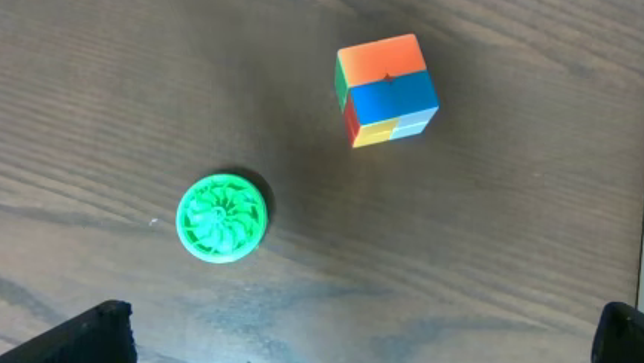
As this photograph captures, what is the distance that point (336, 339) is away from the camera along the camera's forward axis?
11.71 inches

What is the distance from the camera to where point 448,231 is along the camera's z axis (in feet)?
1.025

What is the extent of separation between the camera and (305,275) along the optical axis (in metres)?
0.304

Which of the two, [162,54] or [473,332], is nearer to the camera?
[473,332]

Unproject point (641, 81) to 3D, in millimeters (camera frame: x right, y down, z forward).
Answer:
(239, -75, 338)

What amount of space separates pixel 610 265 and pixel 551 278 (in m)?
0.044

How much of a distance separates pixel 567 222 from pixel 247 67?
24.1 cm

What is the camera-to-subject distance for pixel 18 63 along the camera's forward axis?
326 millimetres

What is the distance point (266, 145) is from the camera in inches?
12.59

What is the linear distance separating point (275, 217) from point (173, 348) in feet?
0.315

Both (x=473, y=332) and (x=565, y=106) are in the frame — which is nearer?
(x=473, y=332)

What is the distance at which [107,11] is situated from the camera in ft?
1.100

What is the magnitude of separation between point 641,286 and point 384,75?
22.0cm

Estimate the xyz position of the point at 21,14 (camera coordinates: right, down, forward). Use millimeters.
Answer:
(-201, -113, 333)

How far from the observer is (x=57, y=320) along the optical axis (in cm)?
29.6

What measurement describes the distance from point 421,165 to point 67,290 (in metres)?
0.230

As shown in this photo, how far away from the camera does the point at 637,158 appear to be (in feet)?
1.070

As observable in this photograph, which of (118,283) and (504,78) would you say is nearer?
(118,283)

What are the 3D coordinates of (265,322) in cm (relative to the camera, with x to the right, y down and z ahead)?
(-3.3, 8.4, 29.9)

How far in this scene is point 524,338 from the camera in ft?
0.986

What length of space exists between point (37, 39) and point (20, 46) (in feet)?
0.039
